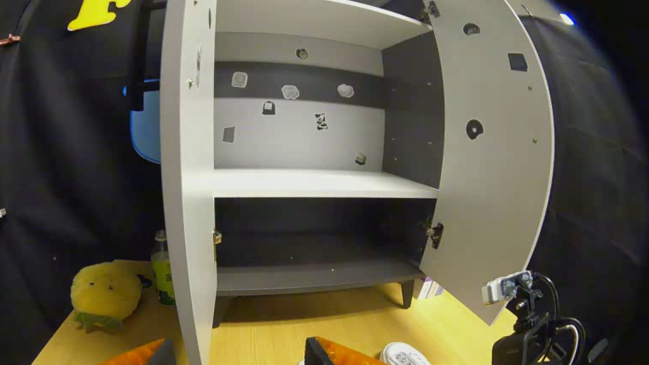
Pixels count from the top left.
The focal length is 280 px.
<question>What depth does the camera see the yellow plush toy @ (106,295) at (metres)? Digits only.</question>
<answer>0.362</answer>
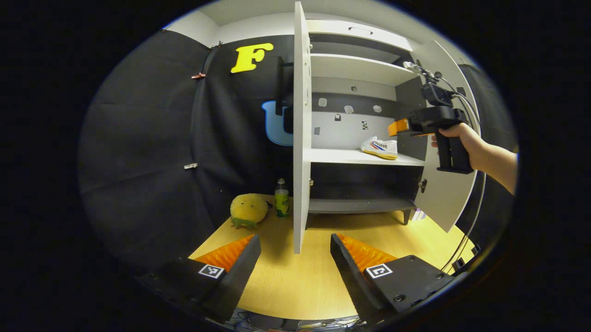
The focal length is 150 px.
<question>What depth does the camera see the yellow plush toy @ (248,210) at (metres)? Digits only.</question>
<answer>0.558</answer>
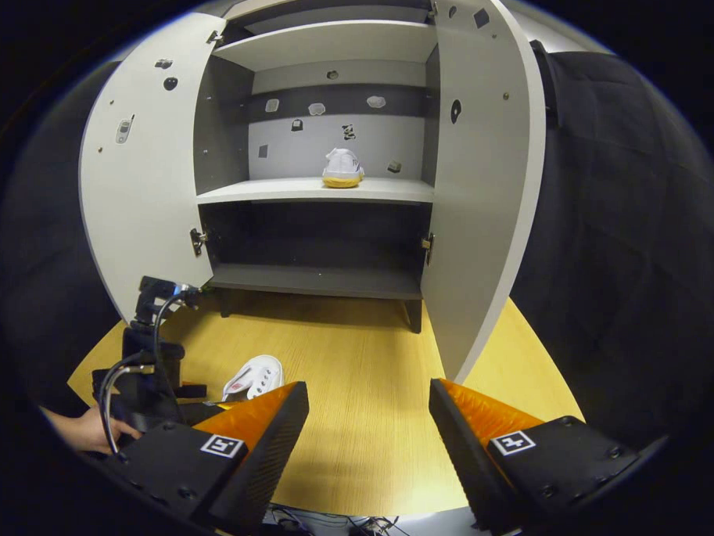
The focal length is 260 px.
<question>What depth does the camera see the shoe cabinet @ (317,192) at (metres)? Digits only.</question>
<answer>0.399</answer>
